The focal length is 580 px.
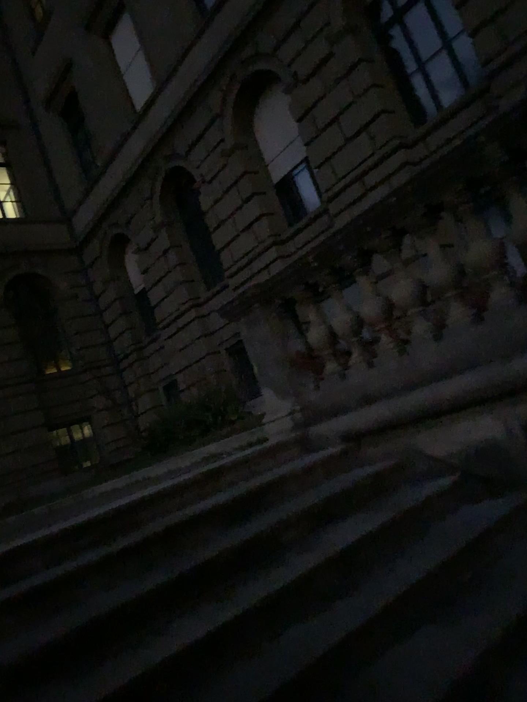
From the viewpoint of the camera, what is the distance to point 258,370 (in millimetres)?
4250

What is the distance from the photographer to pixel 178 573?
2.33 metres

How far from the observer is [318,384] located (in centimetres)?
395

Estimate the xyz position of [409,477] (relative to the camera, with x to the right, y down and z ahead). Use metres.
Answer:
(0.78, 0.71, 3.09)

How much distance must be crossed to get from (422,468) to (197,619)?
1600mm

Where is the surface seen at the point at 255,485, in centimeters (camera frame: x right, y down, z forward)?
(-4, 76, 311)

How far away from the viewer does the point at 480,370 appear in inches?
114

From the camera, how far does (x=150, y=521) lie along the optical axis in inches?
111

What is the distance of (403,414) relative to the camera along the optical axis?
3.17m

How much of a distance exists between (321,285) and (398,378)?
0.83 m

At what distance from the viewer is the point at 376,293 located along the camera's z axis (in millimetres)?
3535

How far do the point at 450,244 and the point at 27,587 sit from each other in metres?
2.57

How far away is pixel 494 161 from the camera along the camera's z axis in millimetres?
2787

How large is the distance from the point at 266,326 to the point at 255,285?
0.31m

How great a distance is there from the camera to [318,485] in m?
3.08

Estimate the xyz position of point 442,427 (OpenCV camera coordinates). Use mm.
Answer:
(960, 450, 3109)
